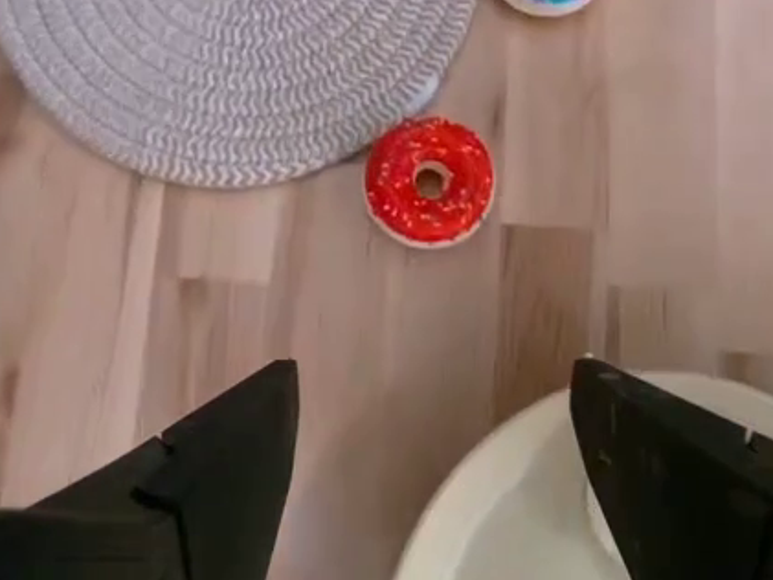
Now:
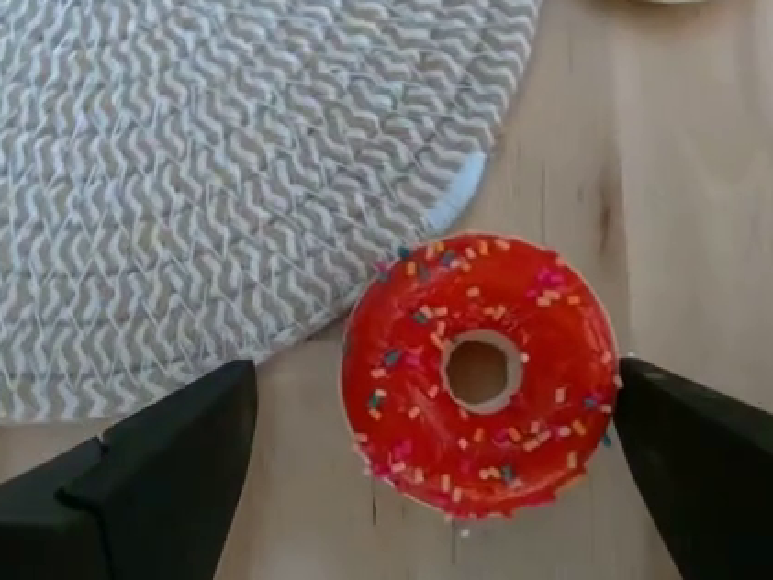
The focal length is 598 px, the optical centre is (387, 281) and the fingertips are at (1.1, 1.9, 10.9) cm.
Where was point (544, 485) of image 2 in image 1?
[451, 226]
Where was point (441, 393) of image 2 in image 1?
[411, 184]
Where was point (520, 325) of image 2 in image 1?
[451, 160]
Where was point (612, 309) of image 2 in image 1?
[495, 160]
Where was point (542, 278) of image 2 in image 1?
[465, 139]
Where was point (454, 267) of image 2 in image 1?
[427, 127]
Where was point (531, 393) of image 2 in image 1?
[451, 191]
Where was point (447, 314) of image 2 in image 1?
[420, 147]
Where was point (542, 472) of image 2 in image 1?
[450, 223]
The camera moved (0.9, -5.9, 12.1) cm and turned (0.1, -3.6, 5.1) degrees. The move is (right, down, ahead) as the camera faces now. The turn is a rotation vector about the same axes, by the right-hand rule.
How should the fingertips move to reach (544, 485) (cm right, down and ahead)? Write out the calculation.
Same point in image 1: (451, 226)
Lens distortion: small
Corrected for the turn = (451, 226) rotated by (-0.1, 3.6, -5.1) degrees = (484, 219)
Disparity in y = 219 − 485 = -266 px
Pixels from centre = 219 − 281 = -62 px
Depth = (focal length × move down − pixels from centre × move ahead) / disparity = (598 × (-5.9) − (-62) × 12.1) / (-266) = (-3528.2 − (-750.2)) / (-266) = -2778 / (-266) = 10.4 cm
Right of the camera = (x − centre x) × depth / focal length = (544 − 387) × 10.4 / 598 = 2.7 cm
Down from the camera = (y − centre y) × depth / focal length = (485 − 281) × 10.4 / 598 = 3.5 cm
Offset = (right, down, depth) − fingertips = (2.7, 3.5, 10.4) − (1.1, 1.9, 10.9) = (1.6, 1.6, -0.5) cm
If I closed now, would that point be between the fingertips? maybe
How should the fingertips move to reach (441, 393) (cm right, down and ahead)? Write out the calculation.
Same point in image 1: (411, 184)
Lens distortion: small
Corrected for the turn = (411, 184) rotated by (-0.1, 3.6, -5.1) degrees = (440, 181)
Disparity in y = 181 − 393 = -212 px
Pixels from centre = 181 − 281 = -100 px
Depth = (focal length × move down − pixels from centre × move ahead) / disparity = (598 × (-5.9) − (-100) × 12.1) / (-212) = (-3528.2 − (-1210)) / (-212) = -2318.2 / (-212) = 10.9 cm
Right of the camera = (x − centre x) × depth / focal length = (441 − 387) × 10.9 / 598 = 1.0 cm
Down from the camera = (y − centre y) × depth / focal length = (393 − 281) × 10.9 / 598 = 2.0 cm
Offset = (right, down, depth) − fingertips = (1.0, 2.0, 10.9) − (1.1, 1.9, 10.9) = (-0.1, 0.1, 0.0) cm
If I closed now, would that point be between the fingertips? yes
